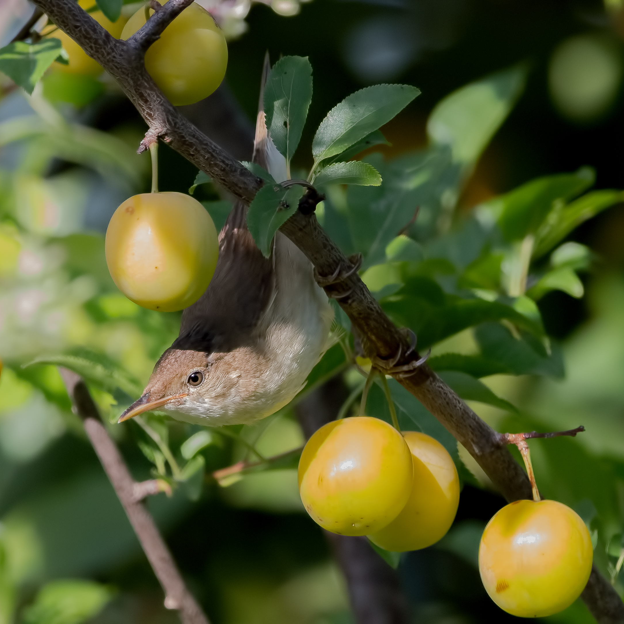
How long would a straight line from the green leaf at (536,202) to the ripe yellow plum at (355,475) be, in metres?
0.156 m.
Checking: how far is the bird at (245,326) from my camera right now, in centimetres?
40.6 cm.
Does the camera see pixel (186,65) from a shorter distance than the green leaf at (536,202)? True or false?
True.
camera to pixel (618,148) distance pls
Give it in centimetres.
56.2 cm.
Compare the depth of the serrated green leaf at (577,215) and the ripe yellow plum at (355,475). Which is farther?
The serrated green leaf.
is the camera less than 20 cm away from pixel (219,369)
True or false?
False.
